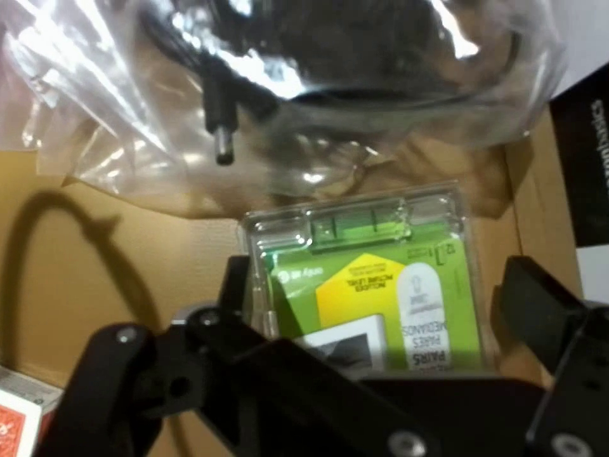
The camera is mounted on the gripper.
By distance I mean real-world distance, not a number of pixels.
How far do you reckon the spot at 162,365 is from the spot at 139,320? Reply in plain English. Answer: distance from the spot at 162,365 to the spot at 139,320 is roughly 117 millimetres
The spot at 175,410 and the spot at 139,320: which one is nearer to the camera? Reply in plain English. Answer: Out of the spot at 175,410 and the spot at 139,320, closest to the camera is the spot at 175,410.
Is it the case that the spot at 78,297 is closer to the camera than the spot at 248,336? Reply YES or NO. Answer: NO.
Let me know whether the spot at 44,413 is farther from the camera than 92 millimetres. Reply YES or NO. Answer: YES.
Can you tell if the spot at 162,365 is more than 50 millimetres away from the camera? Reply YES or NO. Answer: YES.
Is it more than 200 millimetres from the camera to the spot at 262,294? Reply YES or NO. Answer: NO.
Kindly provide the distance between the spot at 78,297 and the spot at 175,410. Reply in plain English. Answer: The direct distance between the spot at 78,297 and the spot at 175,410 works out to 133 millimetres.
Give me the direct distance from the spot at 248,336 to the spot at 44,413. Reply in plain English. Answer: Between the spot at 248,336 and the spot at 44,413, the distance is 150 millimetres.
